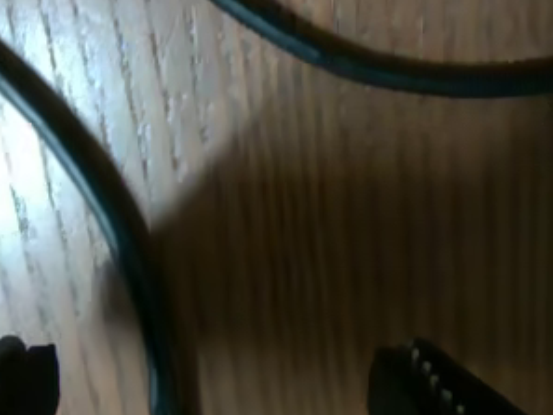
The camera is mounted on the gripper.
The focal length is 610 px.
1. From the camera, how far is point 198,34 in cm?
~9.4 cm.
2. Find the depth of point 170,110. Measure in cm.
~9.9 cm.
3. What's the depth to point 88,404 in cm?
~11.8 cm.
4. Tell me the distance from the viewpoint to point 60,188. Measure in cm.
~10.3 cm.
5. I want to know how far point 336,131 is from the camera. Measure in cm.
~9.9 cm.
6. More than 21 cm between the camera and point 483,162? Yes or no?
No.
